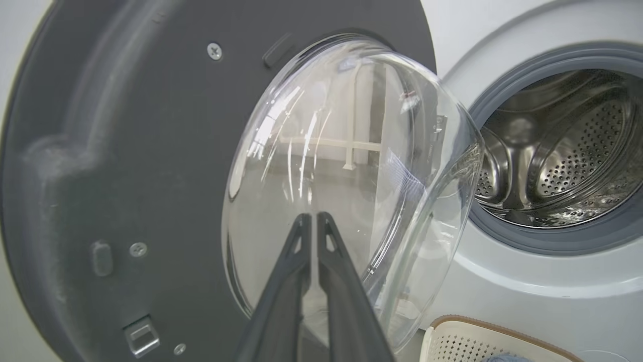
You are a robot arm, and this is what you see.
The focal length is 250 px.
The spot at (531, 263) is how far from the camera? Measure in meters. ~0.430 m
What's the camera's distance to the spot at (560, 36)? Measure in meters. ~0.303 m
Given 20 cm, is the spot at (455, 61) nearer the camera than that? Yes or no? No
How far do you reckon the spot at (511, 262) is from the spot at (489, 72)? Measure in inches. ~13.4 in
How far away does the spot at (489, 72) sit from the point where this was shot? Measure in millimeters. ~350 mm
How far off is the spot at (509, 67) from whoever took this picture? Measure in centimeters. ~33.9 cm
